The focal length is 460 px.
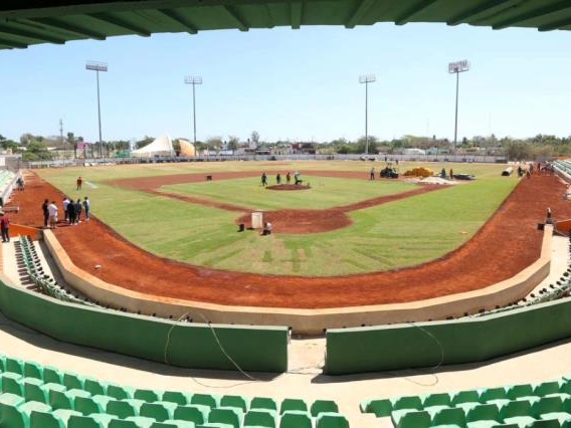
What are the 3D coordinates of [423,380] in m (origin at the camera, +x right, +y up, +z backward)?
(3.21, -3.86, -10.77)

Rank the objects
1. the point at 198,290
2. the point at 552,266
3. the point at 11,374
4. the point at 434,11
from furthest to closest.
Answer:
the point at 552,266, the point at 198,290, the point at 11,374, the point at 434,11

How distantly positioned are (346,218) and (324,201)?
298 inches

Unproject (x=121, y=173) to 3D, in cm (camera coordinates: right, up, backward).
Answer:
(-2468, 610, -6934)

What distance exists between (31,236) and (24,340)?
47.0ft

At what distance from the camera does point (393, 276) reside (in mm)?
18419

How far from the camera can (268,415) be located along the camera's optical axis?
22.4 ft

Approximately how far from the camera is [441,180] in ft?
174

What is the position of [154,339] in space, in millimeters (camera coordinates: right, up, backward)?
(-3286, -3135, -11572)

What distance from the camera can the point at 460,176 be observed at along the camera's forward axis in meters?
57.2

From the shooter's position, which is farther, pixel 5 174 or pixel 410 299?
pixel 5 174

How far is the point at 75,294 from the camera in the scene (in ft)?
57.7

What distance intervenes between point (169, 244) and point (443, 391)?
16549mm

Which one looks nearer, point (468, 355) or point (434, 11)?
point (434, 11)

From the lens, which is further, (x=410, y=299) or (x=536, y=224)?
(x=536, y=224)

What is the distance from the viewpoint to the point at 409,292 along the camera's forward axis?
54.6 ft

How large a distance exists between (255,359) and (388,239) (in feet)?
48.2

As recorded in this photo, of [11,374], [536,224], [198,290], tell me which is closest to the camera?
[11,374]

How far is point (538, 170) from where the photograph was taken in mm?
63512

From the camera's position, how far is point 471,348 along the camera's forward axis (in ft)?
37.4

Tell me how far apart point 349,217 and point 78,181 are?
28575mm

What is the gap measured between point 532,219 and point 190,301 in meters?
23.6

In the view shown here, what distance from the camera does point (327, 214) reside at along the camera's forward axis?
31.5 m
